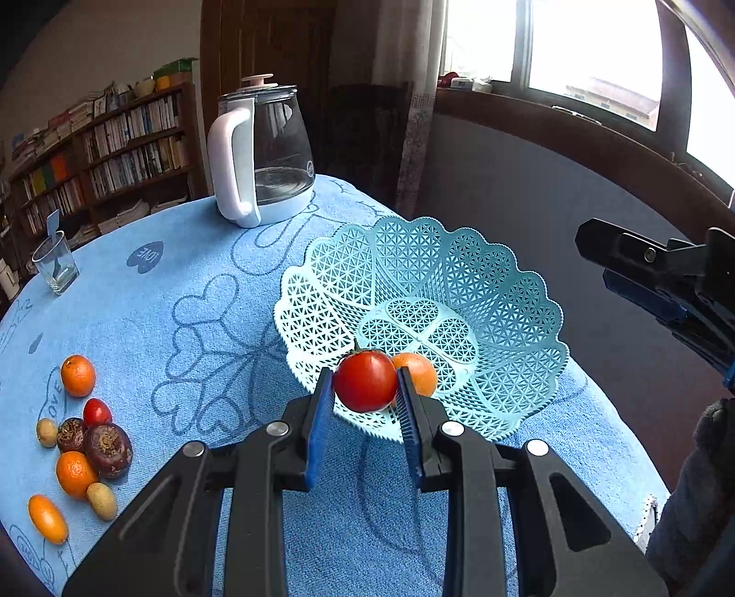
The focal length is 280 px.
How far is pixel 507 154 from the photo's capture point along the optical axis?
65.7 centimetres

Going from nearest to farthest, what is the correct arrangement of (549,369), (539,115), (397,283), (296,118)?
(549,369) < (397,283) < (296,118) < (539,115)

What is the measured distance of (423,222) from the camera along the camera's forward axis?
0.267m

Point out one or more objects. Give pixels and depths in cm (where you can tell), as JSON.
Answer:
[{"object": "small red tomato", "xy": [97, 412]}, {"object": "turquoise lattice basket", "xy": [505, 294], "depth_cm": 23.6}, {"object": "blue heart-print tablecloth", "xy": [193, 294], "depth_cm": 24.9}, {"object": "drinking glass", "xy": [56, 267]}]

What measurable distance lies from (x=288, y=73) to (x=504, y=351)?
1876 millimetres

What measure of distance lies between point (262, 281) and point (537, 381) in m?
0.257

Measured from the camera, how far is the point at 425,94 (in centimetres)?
81.3

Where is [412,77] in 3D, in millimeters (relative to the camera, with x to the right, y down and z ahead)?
(176, -820, 777)

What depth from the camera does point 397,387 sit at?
11.4 centimetres

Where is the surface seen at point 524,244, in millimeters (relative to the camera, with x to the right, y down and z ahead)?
(451, -165, 691)

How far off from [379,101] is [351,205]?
832 millimetres

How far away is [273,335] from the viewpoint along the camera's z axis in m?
0.225

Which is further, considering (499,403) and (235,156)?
(235,156)

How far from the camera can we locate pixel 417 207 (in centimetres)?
116.7

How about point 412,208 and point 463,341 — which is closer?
point 463,341

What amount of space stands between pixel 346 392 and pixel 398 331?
131 mm

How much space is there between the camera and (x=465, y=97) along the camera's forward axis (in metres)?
0.719

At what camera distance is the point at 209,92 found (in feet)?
3.820
